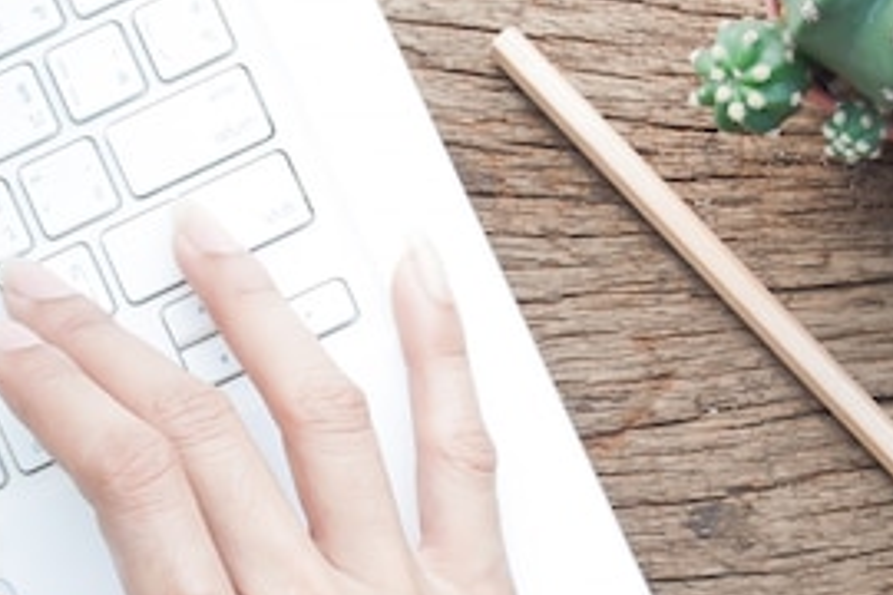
Along the viewing direction, how far away is the keyboard key at pixel (x=229, y=203)? Roughly is fine. Tell me briefly.
Roughly 573 mm from the viewpoint.
So how far away from us is the wooden pencil at pixel (x=759, y=309) in this picture? Roughly is fine. Tell me briefly.
The camera is 619 mm from the wooden pencil at pixel (x=759, y=309).
Say the depth of the surface at (x=501, y=418). Roughly is fine. Tell me briefly.
588 mm from the camera.
Work out how far the surface at (x=372, y=398) is from the camera's viewpoint. Roughly is fine. Tell me briefly.
580 mm from the camera.
Please tell me the depth of the surface at (x=722, y=560) as seen from the camera. Roughly is fine. Tell me briefly.
Maybe 628 mm.
Estimate depth: the surface at (x=38, y=11). Roughly is fine. Tell me briefly.
I'd say 572 mm.
